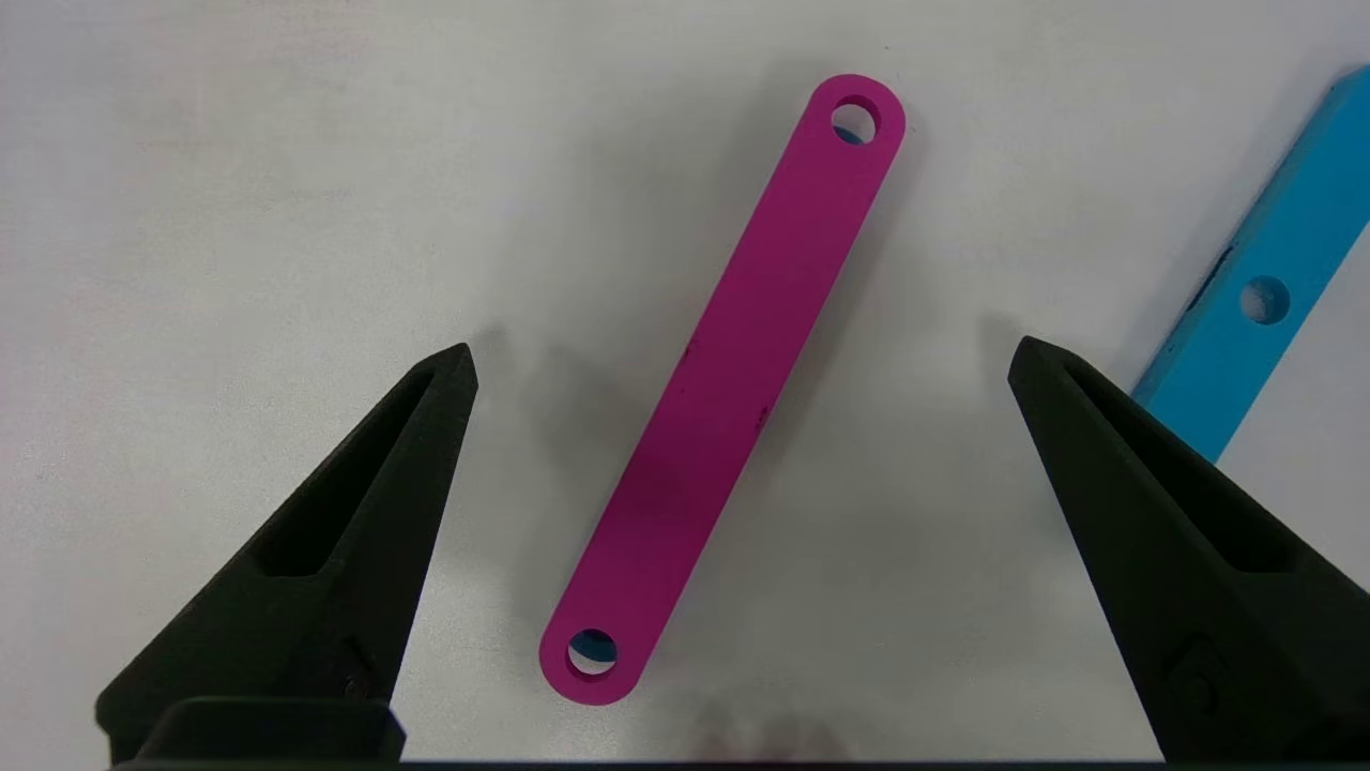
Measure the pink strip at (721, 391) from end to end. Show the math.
Physical size ~ 13.2 cm
Edge pixels: (570, 698), (875, 81)
Size in the image = sqrt((875 - 570)**2 + (698 - 81)**2) = 688 px
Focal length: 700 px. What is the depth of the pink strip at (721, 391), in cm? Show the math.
Distance = focal length * physical size / size in the image = 700 * 13.2 / 688 = 13.4 cm
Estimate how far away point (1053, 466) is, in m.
0.114
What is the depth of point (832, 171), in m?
0.136
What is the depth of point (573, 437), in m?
0.142
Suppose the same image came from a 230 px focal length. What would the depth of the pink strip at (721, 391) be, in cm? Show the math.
Distance = focal length * physical size / size in the image = 230 * 13.2 / 688 = 4.4 cm
